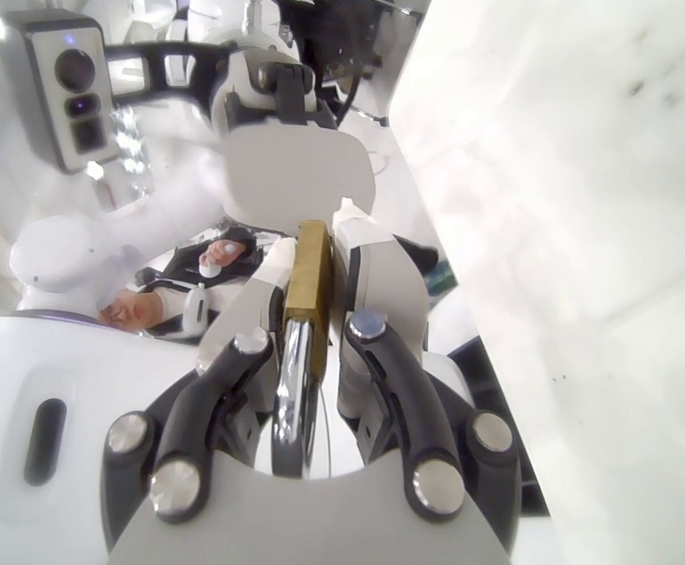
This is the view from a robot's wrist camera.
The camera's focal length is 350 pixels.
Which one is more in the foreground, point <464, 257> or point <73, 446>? Point <73, 446>.
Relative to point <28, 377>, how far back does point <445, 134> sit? 121 mm.
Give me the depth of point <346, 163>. 143 mm.
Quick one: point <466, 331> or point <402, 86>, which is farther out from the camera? Point <466, 331>.
